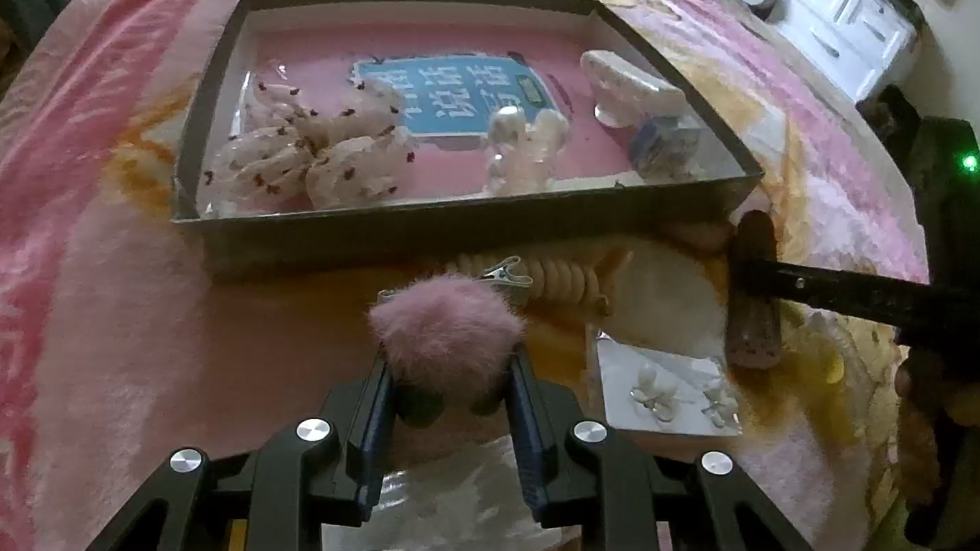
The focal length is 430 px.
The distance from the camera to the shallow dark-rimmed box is fourteen centimetres.
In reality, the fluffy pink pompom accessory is four centimetres wide.
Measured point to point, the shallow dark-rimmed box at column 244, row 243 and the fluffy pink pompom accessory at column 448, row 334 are eight centimetres apart.
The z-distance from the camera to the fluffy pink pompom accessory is ten centimetres.
